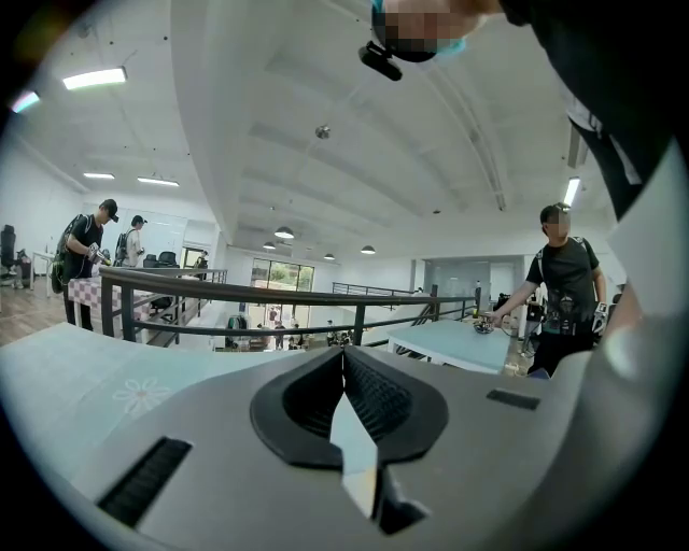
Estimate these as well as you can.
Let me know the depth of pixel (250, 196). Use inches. 165.5 inches
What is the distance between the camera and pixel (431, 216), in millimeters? 4888 millimeters
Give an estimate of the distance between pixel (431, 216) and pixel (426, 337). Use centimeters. 500.9 centimeters
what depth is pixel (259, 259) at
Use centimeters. 579.7 centimeters
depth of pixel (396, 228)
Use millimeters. 5724 millimeters
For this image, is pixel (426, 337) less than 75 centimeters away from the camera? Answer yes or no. No
